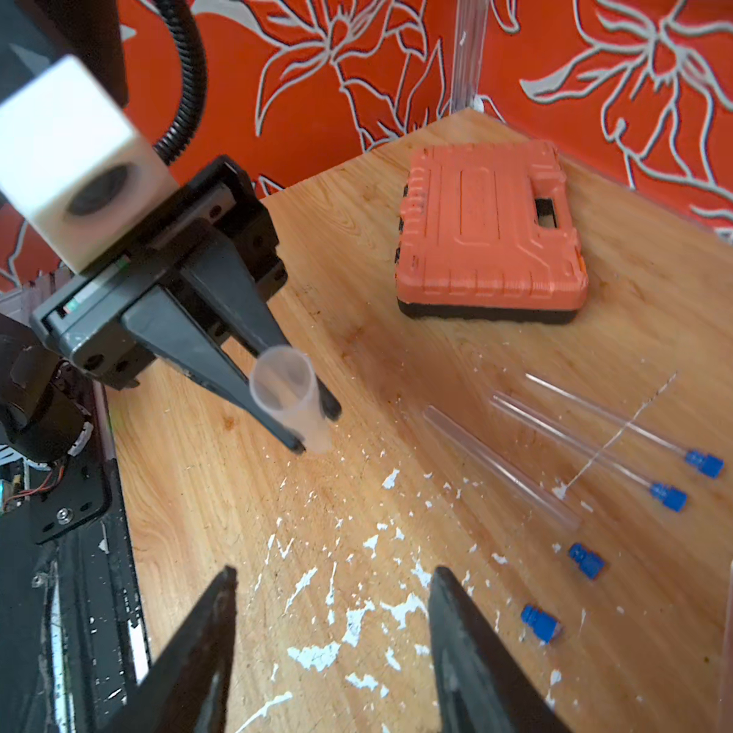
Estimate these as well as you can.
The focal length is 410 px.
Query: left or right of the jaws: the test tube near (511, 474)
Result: Right
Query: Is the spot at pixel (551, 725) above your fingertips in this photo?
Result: No
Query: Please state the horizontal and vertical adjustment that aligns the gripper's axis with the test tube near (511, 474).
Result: Right: 15.1 cm, then down: 15.4 cm
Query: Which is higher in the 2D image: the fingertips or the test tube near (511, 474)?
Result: The test tube near (511, 474)
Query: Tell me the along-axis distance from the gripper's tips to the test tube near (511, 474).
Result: 21.2 cm
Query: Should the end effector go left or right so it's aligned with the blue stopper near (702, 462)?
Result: Right
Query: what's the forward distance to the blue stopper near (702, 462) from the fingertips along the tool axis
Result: 20.4 cm
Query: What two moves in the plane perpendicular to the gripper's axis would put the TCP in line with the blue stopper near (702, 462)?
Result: Right: 29.9 cm, then down: 13.3 cm
